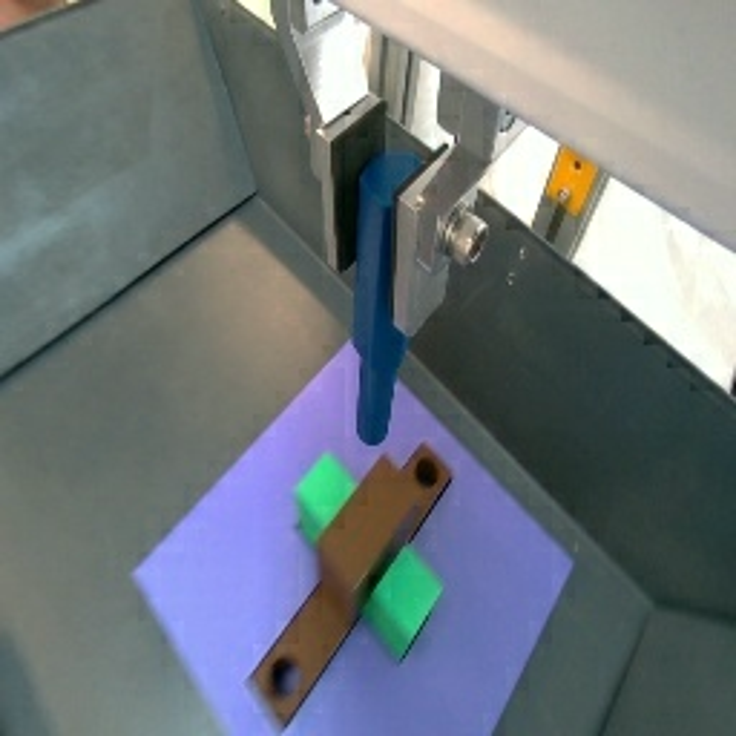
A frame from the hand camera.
Work out how far the spot at pixel 375,81 is from the board located at 478,645. Answer: approx. 41.2 cm
Estimate the depth separation of the spot at pixel 539,389 relative to the board located at 478,645. Answer: approx. 8.8 cm
Can you tell how far the brown bar located at 349,564 is from the camera? Answer: approx. 25.0 cm
What distance is the spot at pixel 449,438 from the camera at? Answer: approx. 37.8 cm
At what distance from the camera does the spot at pixel 188,570 appear? Answer: approx. 31.9 cm
Is the camera more than 20 cm away from the spot at pixel 714,504? (Y/N) Answer: Y
What's the depth of the spot at pixel 47,355 in this frame? Answer: approx. 45.1 cm
Report the depth value at the spot at pixel 306,150. Answer: approx. 48.9 cm
